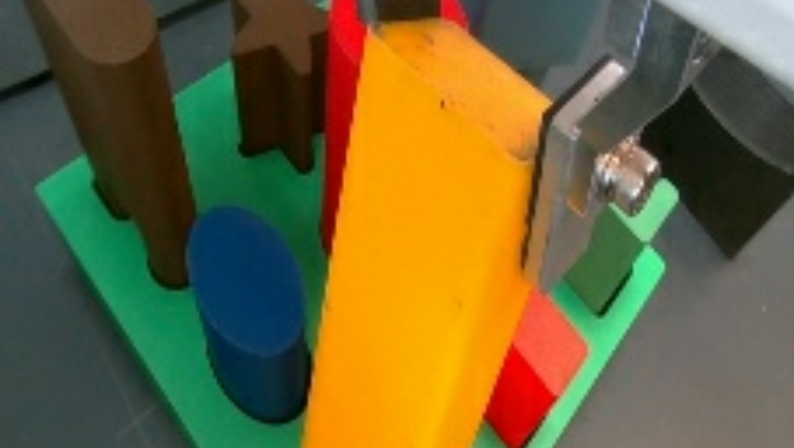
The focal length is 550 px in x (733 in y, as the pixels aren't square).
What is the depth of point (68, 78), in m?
0.205
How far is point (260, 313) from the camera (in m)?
0.200
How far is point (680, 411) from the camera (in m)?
0.337
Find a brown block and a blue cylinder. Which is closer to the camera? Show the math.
Brown block: pixel (278, 54), depth: about 25.8 cm
Blue cylinder: pixel (243, 274), depth: about 20.4 cm
Comparison: 20.4 < 25.8
Closer: blue cylinder
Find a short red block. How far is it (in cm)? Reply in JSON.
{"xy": [547, 355], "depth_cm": 21.8}
